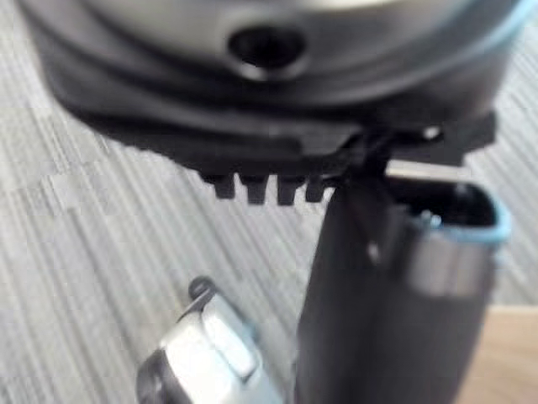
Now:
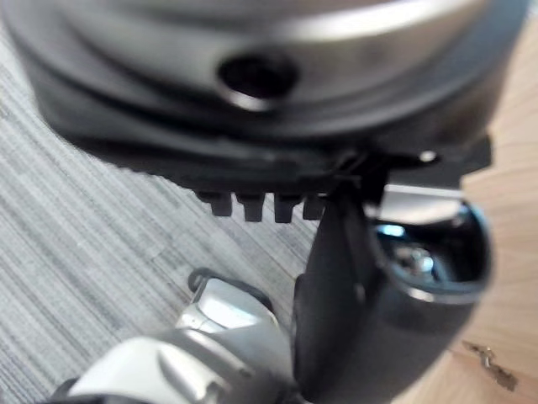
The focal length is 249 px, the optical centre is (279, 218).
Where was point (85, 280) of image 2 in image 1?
[137, 342]
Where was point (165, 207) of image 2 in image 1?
[230, 282]
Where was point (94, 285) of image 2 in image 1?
[144, 349]
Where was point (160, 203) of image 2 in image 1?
[227, 276]
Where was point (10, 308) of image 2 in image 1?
[58, 353]
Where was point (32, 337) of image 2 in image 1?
[70, 391]
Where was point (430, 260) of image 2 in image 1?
moved
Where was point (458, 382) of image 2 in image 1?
out of view
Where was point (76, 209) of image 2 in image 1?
[150, 266]
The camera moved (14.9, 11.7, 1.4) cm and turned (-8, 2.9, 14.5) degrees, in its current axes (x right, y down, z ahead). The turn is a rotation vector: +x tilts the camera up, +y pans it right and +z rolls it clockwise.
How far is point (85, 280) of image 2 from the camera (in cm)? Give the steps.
Same point in image 1: (137, 342)
Lens distortion: small
With the camera's turn undone = (137, 342) rotated by (8, -2.9, -14.5) degrees = (160, 335)
Shift in x = 160 - 85 = 75 px
Pixels from centre = 160 - 279 = -119 px
Depth = (focal length * move right - pixels from centre * move ahead) / shift = (249 * 14.9 - (-119) * 1.4) / 75 = (3710.1 - (-166.6)) / 75 = 3876.7 / 75 = 51.7 cm
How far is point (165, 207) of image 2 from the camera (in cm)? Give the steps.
Same point in image 1: (230, 282)
Lens distortion: small
With the camera's turn undone = (230, 282) rotated by (8, -2.9, -14.5) degrees = (232, 258)
Shift in x = 232 - 165 = 67 px
Pixels from centre = 232 - 279 = -47 px
Depth = (focal length * move right - pixels from centre * move ahead) / shift = (249 * 14.9 - (-47) * 1.4) / 67 = (3710.1 - (-65.8)) / 67 = 3775.9 / 67 = 56.4 cm
